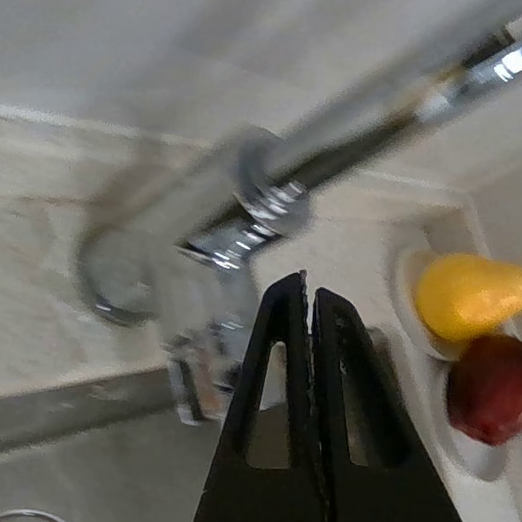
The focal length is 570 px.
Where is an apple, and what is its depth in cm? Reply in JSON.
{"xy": [498, 388], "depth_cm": 44.0}
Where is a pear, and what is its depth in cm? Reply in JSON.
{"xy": [472, 295], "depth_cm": 46.1}
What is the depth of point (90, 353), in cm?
25.9
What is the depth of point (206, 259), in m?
0.229
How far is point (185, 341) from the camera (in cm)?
23.1
